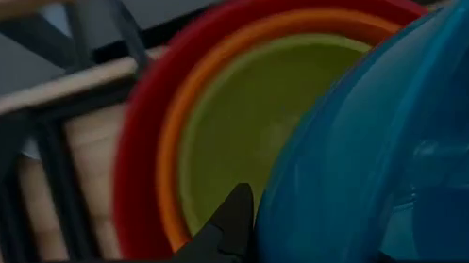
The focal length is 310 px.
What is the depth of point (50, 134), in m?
0.27
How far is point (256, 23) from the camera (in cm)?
20.6
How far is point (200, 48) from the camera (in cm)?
20.0
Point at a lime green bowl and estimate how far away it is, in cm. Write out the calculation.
Position in the image: (255, 101)
Edges: (183, 211), (312, 34)
Apparent size = √((312 − 183)² + (211 − 34)²) = 219 px
Physical size ≈ 15.2 cm
Depth = focal length × physical size ÷ apparent size = 310 × 15.2 ÷ 219 = 21.5 cm
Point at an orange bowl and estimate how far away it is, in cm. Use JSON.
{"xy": [360, 26], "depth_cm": 21.2}
